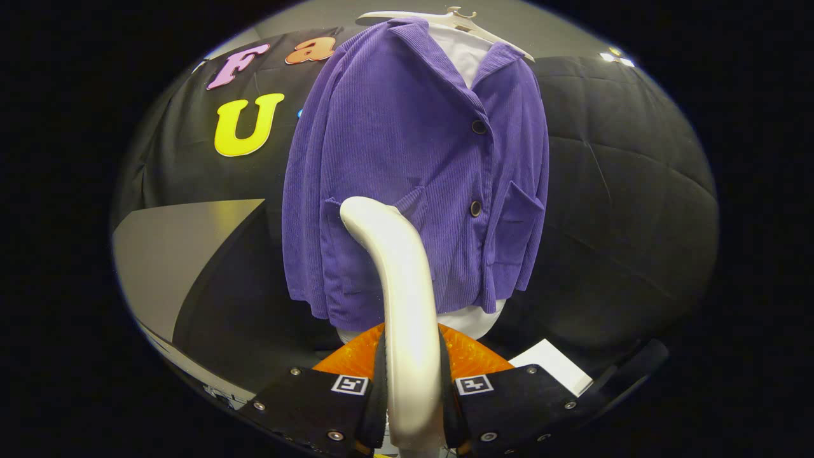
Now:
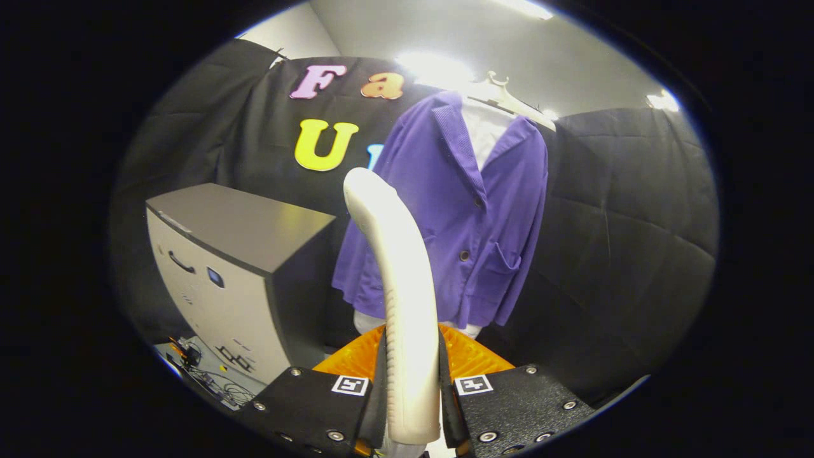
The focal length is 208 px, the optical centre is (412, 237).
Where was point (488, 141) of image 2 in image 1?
[470, 61]
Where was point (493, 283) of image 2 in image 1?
[515, 239]
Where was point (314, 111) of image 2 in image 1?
[232, 94]
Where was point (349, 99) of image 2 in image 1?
[271, 71]
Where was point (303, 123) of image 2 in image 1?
[220, 109]
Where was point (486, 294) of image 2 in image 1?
[508, 255]
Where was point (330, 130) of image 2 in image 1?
[251, 107]
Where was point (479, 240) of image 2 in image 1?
[491, 181]
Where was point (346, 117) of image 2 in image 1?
[268, 89]
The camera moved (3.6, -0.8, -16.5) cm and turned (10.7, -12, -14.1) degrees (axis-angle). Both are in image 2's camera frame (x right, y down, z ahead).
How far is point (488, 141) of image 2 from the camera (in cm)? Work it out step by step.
Same point in image 1: (470, 61)
Lens distortion: too large to triangulate
Estimated depth ≈ 38.0 cm
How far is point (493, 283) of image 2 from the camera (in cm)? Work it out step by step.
Same point in image 1: (515, 239)
Lens distortion: too large to triangulate
Estimated depth ≈ 43.3 cm
